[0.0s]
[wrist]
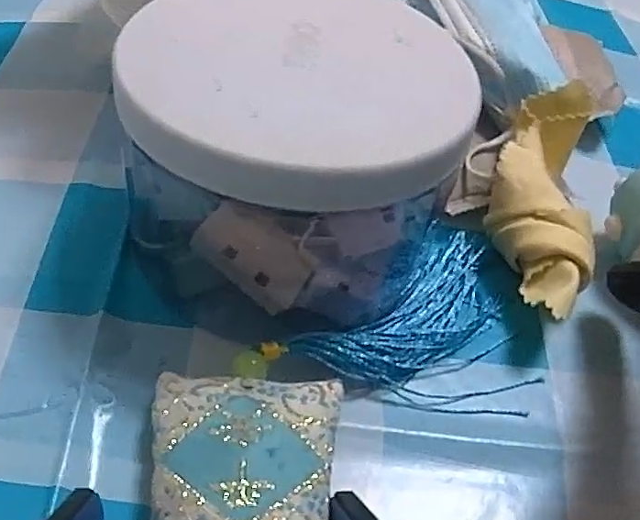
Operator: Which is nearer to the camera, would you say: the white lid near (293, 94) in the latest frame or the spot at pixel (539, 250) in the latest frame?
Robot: The white lid near (293, 94) in the latest frame.
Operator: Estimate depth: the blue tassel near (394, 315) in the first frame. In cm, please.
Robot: About 20.9 cm.
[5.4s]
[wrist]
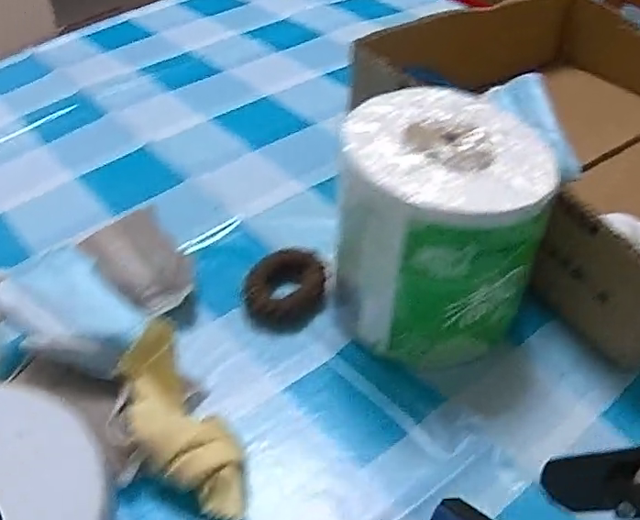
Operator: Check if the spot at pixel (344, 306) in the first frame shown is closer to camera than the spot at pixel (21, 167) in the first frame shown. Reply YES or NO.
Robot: YES.
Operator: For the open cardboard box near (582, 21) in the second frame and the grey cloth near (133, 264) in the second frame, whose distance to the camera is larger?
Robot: The open cardboard box.
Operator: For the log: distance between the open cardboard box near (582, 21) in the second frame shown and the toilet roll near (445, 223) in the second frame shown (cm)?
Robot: About 37.6 cm.
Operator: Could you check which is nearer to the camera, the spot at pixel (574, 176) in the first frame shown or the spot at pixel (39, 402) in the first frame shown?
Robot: The spot at pixel (39, 402) in the first frame shown.
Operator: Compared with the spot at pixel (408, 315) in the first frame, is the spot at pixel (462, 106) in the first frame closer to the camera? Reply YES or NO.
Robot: YES.
